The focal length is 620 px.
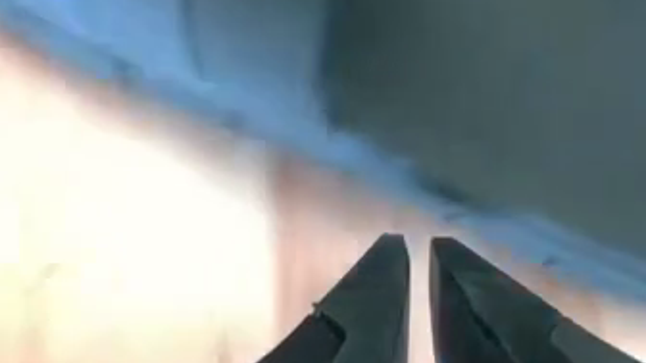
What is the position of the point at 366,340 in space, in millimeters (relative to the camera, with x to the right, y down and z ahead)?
(5, 17, 68)

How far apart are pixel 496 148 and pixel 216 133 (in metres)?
0.057

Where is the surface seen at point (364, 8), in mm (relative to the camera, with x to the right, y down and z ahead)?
(8, -33, 116)

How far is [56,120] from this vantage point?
0.125 meters

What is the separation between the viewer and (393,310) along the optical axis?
0.076 m

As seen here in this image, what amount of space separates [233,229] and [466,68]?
0.184 ft

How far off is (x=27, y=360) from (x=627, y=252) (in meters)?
0.113

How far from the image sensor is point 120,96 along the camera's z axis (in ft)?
0.423

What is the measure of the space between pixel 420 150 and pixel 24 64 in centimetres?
8.0

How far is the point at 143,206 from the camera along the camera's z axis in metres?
0.124

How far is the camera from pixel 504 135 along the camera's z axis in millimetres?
118

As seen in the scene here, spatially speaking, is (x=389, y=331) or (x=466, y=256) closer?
(x=389, y=331)

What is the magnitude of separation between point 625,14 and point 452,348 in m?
0.091

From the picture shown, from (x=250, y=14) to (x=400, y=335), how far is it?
0.051 metres

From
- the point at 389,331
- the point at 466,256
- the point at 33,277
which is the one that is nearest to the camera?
the point at 389,331

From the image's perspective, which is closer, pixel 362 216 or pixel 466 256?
pixel 466 256

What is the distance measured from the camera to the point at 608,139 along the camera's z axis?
0.124m

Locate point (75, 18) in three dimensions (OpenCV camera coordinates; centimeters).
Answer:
(-4.1, -2.8, 10.6)

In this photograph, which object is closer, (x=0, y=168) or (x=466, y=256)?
(x=466, y=256)

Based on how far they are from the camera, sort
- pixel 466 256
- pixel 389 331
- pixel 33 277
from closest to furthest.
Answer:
pixel 389 331
pixel 466 256
pixel 33 277

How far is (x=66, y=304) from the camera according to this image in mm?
118

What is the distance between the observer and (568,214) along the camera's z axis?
117 mm

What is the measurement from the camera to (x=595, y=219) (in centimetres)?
11.9
